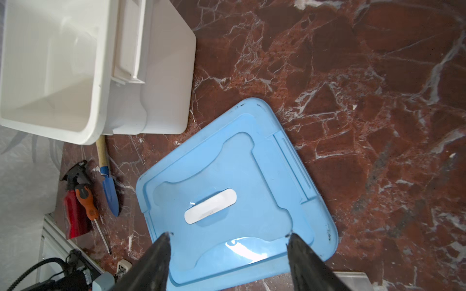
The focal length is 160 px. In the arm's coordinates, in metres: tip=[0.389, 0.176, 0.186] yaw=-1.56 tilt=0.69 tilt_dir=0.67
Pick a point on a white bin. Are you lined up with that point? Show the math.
White bin: at (97, 60)
Spot straight below the gripper: (275, 188)
Gap right in the picture ≈ -0.141 m
Gap up in the picture ≈ 0.135 m
Picture right, in the arm's axes = (cos(yaw), sin(yaw)) = (cos(-1.56), sin(-1.56)) = (0.011, -1.000)
Picture up, in the arm's axes = (-sin(yaw), cos(yaw)) = (1.000, 0.011)
Move = gap right × picture right + gap up × picture up = -0.141 × (0.011, -1.000) + 0.135 × (1.000, 0.011) = (0.133, 0.142) m
New position = tip + move = (0.389, 0.176) + (0.133, 0.142) = (0.522, 0.318) m
Distance to move = √(0.133² + 0.142²) = 0.195 m
Lined up (within 0.02 m)? 0.195 ≥ 0.02, so no
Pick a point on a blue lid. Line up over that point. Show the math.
Blue lid: at (228, 251)
Spot straight below the gripper: (275, 188)
Gap right in the picture ≈ -0.077 m
Gap up in the picture ≈ -0.103 m
Picture right, in the arm's axes = (cos(yaw), sin(yaw)) = (cos(-1.56), sin(-1.56)) = (0.011, -1.000)
Picture up, in the arm's axes = (-sin(yaw), cos(yaw)) = (1.000, 0.011)
Move = gap right × picture right + gap up × picture up = -0.077 × (0.011, -1.000) + (-0.103) × (1.000, 0.011) = (-0.104, 0.076) m
New position = tip + move = (0.389, 0.176) + (-0.104, 0.076) = (0.285, 0.252) m
Distance to move = √((-0.104)² + 0.076²) = 0.129 m
Lined up to begin with (within 0.02 m)? 0.129 ≥ 0.02, so no
